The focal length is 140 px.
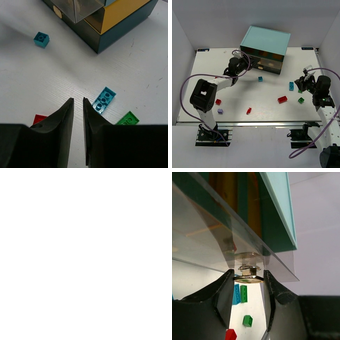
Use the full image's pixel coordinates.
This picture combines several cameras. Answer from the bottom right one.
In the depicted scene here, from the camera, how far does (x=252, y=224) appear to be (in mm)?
276

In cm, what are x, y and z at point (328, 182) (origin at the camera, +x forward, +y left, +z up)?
(62.9, -33.2, 33.5)

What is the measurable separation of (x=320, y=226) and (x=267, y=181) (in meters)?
0.610

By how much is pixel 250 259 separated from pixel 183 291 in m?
0.222

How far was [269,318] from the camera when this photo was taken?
8.9cm

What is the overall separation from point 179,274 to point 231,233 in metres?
0.250

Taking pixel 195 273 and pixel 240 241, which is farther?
pixel 195 273

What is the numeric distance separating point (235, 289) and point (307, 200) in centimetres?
53.6

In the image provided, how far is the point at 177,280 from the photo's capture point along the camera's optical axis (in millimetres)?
280

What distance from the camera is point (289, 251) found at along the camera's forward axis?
30.2cm

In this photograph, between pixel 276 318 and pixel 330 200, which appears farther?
pixel 330 200

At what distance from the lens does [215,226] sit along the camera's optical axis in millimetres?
85

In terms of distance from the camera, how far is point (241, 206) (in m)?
0.242

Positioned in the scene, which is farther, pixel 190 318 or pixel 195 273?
pixel 195 273

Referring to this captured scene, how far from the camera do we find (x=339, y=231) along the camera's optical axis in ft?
2.056

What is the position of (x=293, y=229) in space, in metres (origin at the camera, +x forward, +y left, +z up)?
(0.300, -0.082, 0.058)

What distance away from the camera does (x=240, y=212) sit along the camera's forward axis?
0.765 feet
